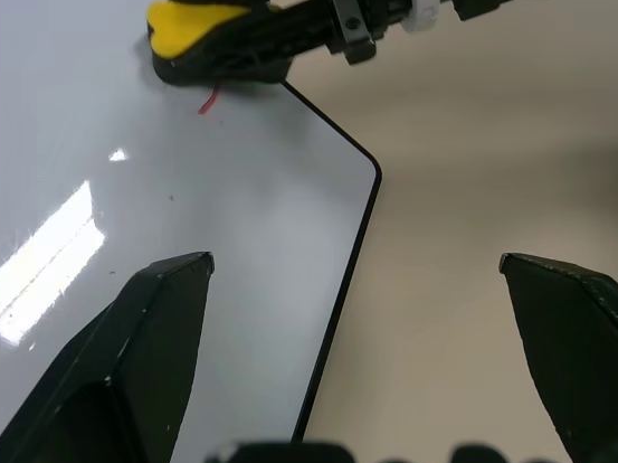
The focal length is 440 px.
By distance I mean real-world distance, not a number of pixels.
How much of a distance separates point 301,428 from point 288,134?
0.144 metres

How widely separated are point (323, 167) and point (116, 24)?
0.394ft

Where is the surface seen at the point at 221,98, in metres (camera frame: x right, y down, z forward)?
(-0.043, -0.066, 0.220)

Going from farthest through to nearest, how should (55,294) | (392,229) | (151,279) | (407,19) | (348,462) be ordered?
(392,229)
(407,19)
(55,294)
(151,279)
(348,462)

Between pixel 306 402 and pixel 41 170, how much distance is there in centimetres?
13.1

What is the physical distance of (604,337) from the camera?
0.221ft

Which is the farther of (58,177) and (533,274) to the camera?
(58,177)

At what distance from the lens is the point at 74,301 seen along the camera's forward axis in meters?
0.146

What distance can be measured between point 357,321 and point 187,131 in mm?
117

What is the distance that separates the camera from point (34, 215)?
15.0 centimetres

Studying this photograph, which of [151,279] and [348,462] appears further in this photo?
[151,279]

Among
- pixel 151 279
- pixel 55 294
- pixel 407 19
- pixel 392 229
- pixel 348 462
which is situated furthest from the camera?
pixel 392 229

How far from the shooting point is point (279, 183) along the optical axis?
0.218m

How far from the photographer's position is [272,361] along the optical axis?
176 millimetres

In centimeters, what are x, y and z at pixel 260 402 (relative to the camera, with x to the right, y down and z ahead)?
(-1.8, 6.4, 16.6)

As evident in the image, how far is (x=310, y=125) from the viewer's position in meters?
0.249

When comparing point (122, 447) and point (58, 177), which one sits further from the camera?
point (58, 177)

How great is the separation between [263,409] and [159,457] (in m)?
0.099

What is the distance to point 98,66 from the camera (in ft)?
0.624

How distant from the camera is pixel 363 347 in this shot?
19.7cm

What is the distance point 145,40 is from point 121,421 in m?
0.195

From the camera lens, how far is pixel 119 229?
164 mm

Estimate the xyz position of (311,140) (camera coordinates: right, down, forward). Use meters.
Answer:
(0.001, -0.050, 0.244)
